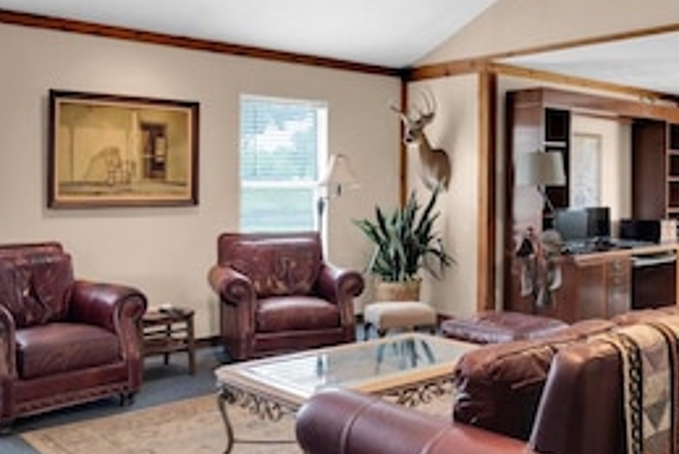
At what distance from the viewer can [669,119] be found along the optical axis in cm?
811

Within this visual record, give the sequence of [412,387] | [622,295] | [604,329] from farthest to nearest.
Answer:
1. [622,295]
2. [412,387]
3. [604,329]

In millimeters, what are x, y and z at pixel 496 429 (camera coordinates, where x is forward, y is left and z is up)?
(1881, -395, -495)

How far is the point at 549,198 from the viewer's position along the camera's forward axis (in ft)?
24.2

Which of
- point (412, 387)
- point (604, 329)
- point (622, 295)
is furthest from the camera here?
point (622, 295)

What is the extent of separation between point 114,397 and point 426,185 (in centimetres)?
340

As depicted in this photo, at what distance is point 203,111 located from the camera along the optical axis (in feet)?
19.4

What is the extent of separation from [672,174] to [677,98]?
92 cm

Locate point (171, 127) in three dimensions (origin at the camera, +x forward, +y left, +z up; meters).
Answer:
(5.74, 1.22, 0.75)

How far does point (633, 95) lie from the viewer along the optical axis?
799 centimetres

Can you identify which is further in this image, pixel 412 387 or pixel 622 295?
pixel 622 295

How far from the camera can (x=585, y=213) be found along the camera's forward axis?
283 inches

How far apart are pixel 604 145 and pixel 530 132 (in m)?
2.14

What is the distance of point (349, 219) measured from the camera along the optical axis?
6.76 meters

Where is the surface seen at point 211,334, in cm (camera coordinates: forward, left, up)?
(606, 97, -82)

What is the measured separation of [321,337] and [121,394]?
140cm

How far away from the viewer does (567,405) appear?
5.32 feet

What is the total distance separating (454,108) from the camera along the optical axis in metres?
6.59

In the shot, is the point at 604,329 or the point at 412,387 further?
the point at 412,387

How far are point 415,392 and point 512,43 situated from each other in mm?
3688

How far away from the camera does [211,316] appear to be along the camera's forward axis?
608cm

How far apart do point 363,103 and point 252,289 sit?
92.1 inches
